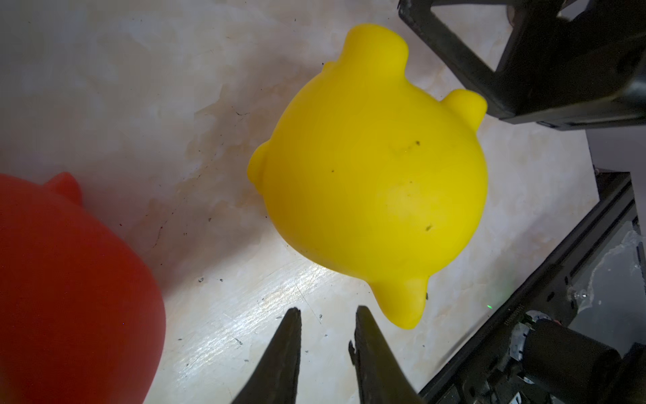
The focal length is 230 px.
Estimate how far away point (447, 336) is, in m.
0.227
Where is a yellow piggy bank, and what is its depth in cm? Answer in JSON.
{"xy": [366, 173], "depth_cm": 8.1}
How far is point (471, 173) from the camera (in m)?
0.090
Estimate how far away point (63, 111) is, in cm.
12.0
